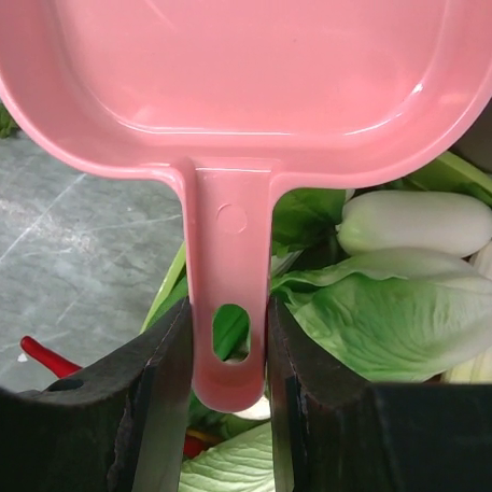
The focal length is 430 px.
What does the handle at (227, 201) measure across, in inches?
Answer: around 1.0 in
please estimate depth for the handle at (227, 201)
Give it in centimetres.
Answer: around 12.3 cm
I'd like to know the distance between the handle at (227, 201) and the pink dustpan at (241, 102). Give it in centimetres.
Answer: around 3.3 cm
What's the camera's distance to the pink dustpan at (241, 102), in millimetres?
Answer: around 131 mm
